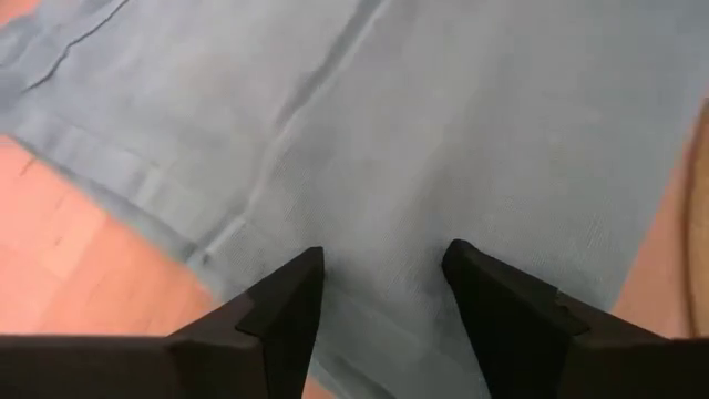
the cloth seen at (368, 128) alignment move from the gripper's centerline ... 0.3 inches to the left, 1.5 inches up
